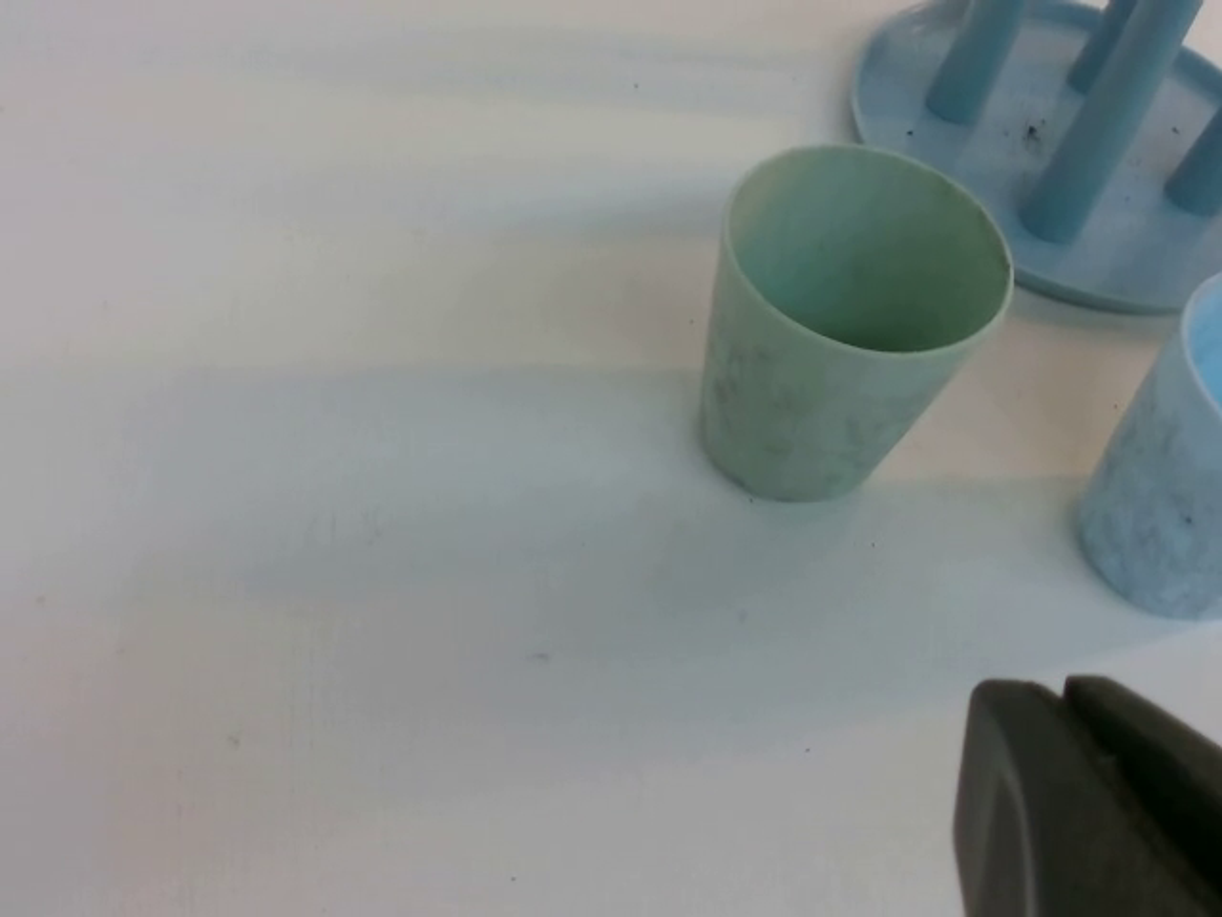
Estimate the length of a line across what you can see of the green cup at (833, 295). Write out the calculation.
Real size ≈ 10.8 cm
Edges: (703, 447), (939, 174)
Size in pixels = sqrt((939 - 703)^2 + (447 - 174)^2) = 361 px
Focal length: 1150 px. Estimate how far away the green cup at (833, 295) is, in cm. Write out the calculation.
Depth = focal length * real size / size in pixels = 1150 * 10.8 / 361 = 34.4 cm
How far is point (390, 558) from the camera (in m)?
0.34
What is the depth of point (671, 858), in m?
0.30
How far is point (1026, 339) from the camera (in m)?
0.43
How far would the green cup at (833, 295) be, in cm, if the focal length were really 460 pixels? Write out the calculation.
Depth = focal length * real size / size in pixels = 460 * 10.8 / 361 = 13.8 cm
